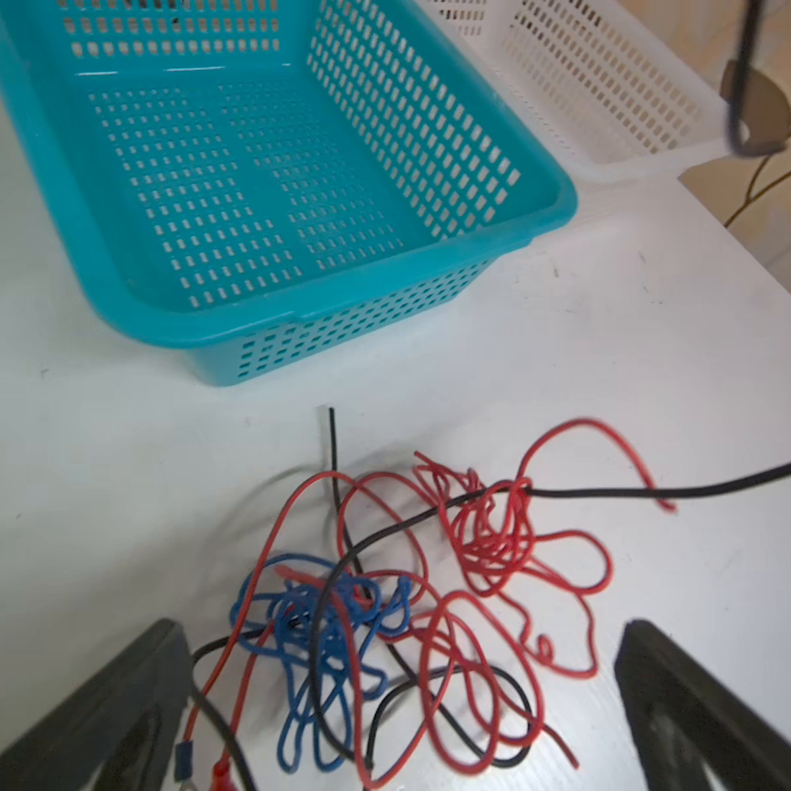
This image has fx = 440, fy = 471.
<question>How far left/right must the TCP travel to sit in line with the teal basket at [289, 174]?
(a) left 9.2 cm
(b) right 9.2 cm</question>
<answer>a</answer>
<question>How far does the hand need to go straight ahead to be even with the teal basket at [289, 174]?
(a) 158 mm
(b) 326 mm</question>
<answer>b</answer>
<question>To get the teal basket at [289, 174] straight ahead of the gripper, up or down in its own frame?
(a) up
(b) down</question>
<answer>a</answer>
